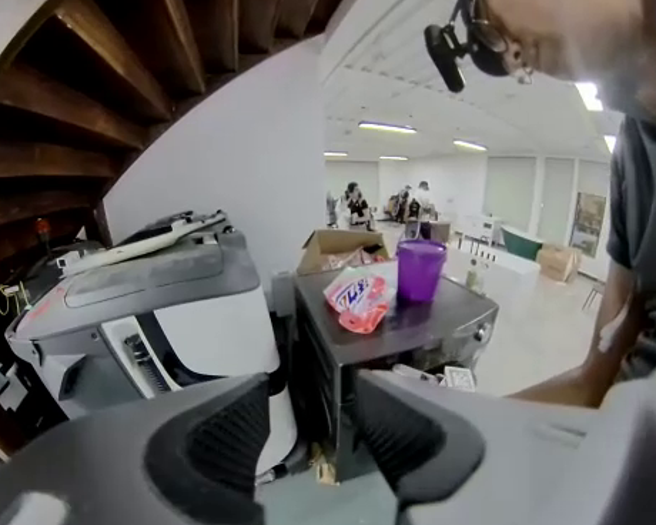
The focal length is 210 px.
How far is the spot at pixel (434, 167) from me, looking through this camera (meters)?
About 5.927 m.
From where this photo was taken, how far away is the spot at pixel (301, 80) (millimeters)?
I'd estimate 1362 mm.
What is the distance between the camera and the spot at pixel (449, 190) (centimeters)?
Approximately 572.9 cm.
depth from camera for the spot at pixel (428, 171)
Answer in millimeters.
It's 6089 mm away.
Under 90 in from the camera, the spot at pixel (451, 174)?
no
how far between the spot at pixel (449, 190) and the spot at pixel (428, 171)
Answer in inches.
Roughly 35.2 in in a straight line.
